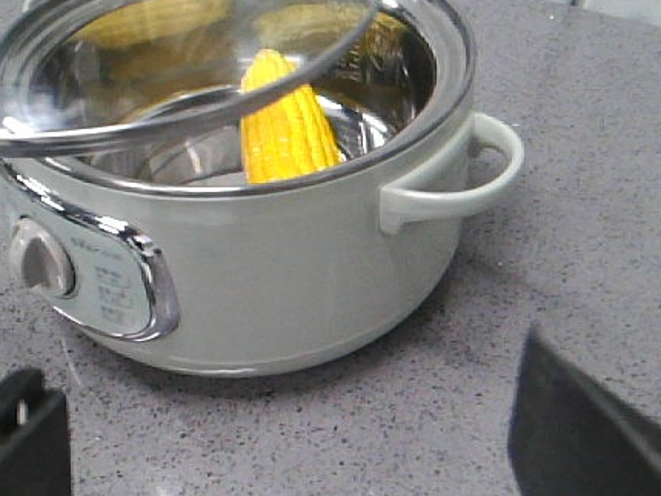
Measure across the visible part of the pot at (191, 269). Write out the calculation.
Physical span ~ 20.7 cm
Edge pixels: (59, 311), (473, 111)
Span in the image = sqrt((473 - 59)**2 + (311 - 111)**2) = 460 px
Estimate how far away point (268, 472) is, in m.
0.347
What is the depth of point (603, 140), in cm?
52.8
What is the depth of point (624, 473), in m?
0.082
